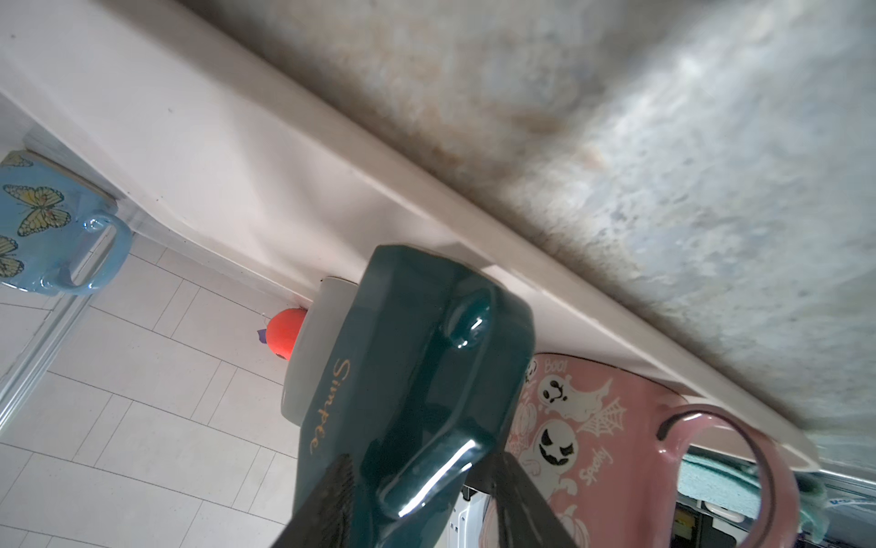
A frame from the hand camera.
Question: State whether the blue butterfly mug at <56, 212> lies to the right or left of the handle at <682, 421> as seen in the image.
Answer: left

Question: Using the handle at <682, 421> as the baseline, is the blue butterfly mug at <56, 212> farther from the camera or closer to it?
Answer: farther

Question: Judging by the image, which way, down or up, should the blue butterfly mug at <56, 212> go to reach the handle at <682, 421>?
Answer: down

